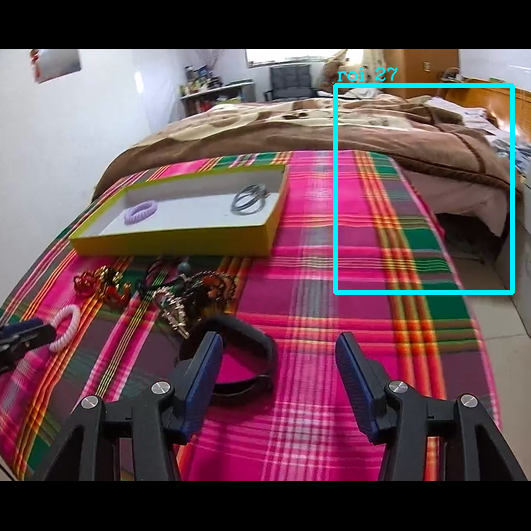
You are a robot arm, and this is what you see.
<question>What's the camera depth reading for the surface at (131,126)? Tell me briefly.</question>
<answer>Looks like 1683 millimeters.</answer>
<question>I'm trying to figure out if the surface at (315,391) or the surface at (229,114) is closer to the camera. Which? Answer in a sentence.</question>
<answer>The closer one is the surface at (315,391).</answer>
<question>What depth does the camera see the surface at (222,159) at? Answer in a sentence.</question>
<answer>It's roughly 473 millimeters from the lens.</answer>
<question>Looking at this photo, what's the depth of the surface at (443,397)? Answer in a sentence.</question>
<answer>It's roughly 109 millimeters from the lens.</answer>
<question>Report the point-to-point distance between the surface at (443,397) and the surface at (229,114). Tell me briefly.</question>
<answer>1492 millimeters</answer>
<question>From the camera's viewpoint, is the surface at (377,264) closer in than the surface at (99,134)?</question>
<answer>Yep</answer>
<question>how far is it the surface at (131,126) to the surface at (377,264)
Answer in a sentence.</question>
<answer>My estimate is 2255 millimeters.</answer>
